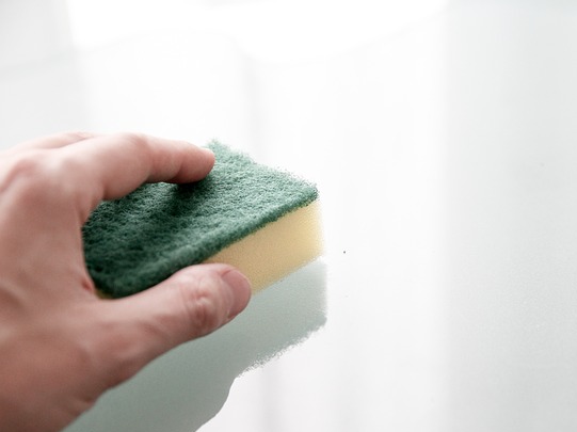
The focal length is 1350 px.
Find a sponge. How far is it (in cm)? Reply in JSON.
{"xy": [205, 226], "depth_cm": 50.3}
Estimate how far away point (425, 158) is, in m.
0.607
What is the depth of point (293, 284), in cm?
53.9
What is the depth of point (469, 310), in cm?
52.5
